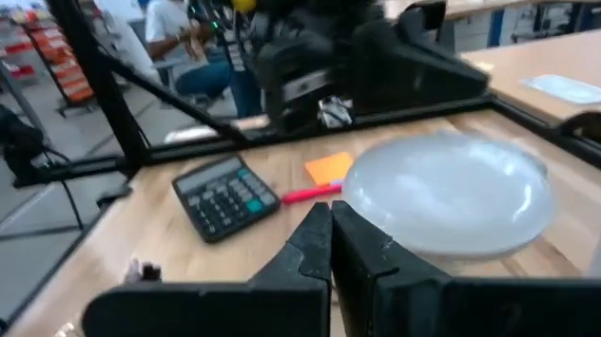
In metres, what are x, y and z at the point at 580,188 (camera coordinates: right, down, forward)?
(0.334, 0.024, 0.364)

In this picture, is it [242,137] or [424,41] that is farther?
[242,137]

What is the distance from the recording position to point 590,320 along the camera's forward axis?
1.37 inches

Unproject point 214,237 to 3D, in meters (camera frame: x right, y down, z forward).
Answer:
(-0.105, 0.085, 0.380)

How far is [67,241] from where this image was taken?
171.2 cm

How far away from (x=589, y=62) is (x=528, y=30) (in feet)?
10.87

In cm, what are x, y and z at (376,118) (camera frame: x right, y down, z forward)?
(14.8, -9.8, 60.2)

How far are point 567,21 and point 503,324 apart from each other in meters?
4.22

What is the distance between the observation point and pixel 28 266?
1592 millimetres

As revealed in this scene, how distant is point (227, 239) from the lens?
391 millimetres

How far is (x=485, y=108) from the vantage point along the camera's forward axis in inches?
23.24

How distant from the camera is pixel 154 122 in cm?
306.4

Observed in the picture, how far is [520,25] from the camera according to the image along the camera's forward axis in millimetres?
3252

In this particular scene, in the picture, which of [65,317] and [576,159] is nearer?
[65,317]

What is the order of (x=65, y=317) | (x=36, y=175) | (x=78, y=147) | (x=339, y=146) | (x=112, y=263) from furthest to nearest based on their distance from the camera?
(x=78, y=147), (x=36, y=175), (x=339, y=146), (x=112, y=263), (x=65, y=317)

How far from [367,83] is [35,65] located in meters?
5.30

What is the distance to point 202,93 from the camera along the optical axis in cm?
224.1

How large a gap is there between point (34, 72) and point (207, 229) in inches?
202.28

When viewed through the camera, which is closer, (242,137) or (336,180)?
(336,180)

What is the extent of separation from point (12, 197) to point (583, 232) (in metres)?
3.16

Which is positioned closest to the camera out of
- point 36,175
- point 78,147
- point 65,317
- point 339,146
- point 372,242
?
point 372,242

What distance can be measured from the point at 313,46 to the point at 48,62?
464.2 cm

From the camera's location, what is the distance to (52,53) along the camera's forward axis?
3583mm
